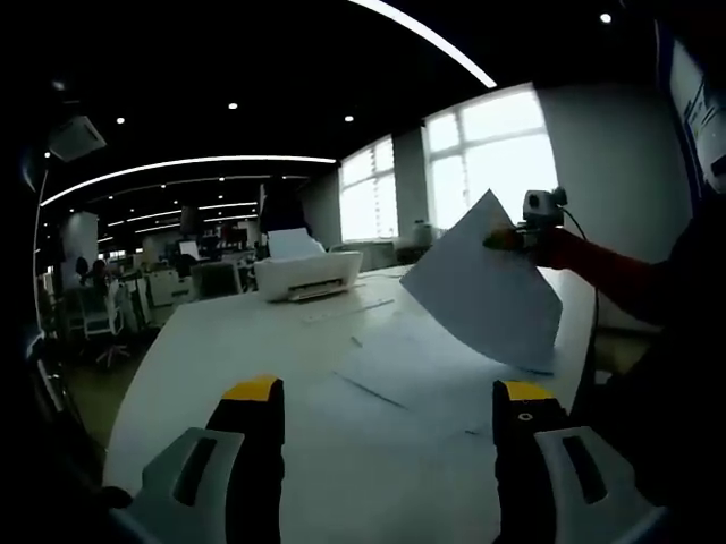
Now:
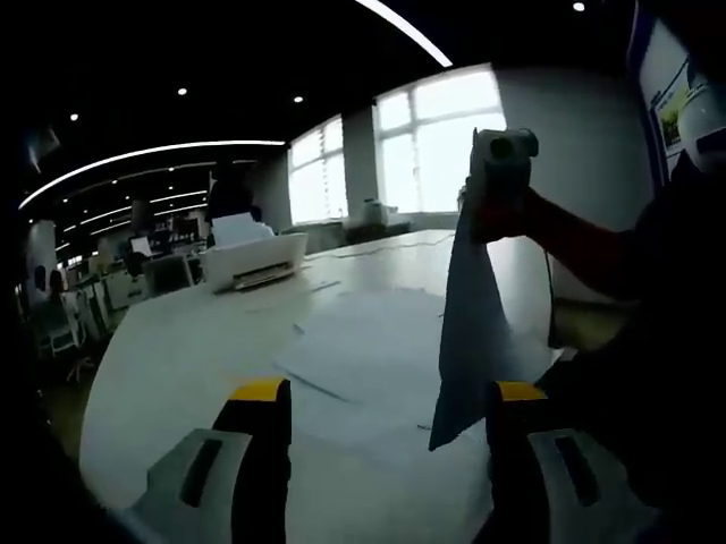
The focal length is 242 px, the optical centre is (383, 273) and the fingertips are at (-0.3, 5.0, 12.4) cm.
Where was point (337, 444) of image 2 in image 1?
[392, 445]
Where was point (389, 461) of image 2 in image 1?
[437, 460]
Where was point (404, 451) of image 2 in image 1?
[449, 453]
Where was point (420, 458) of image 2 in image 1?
[462, 459]
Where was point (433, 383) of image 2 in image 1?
[482, 394]
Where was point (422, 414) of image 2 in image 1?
[470, 420]
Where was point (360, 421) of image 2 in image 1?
[414, 425]
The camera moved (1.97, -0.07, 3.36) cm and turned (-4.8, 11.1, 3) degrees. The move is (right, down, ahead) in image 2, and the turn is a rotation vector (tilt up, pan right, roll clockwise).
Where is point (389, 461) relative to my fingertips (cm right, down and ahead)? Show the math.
In image 1: (437, 460)
Lens distortion: too large to triangulate
Depth ≈ 15.3 cm
Right of the camera ≈ 0.5 cm
Down from the camera ≈ 15.4 cm
From the fingertips = (right, down, depth) - fingertips = (0.5, 15.4, 15.3) - (-0.3, 5.0, 12.4) = (0.8, 10.4, 2.9) cm
Between the fingers? no
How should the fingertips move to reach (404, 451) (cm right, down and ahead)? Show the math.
In image 1: (449, 453)
Lens distortion: too large to triangulate
Depth ≈ 16.4 cm
Right of the camera ≈ 1.8 cm
Down from the camera ≈ 15.2 cm
From the fingertips = (right, down, depth) - fingertips = (1.8, 15.2, 16.4) - (-0.3, 5.0, 12.4) = (2.1, 10.2, 4.0) cm
Between the fingers? no
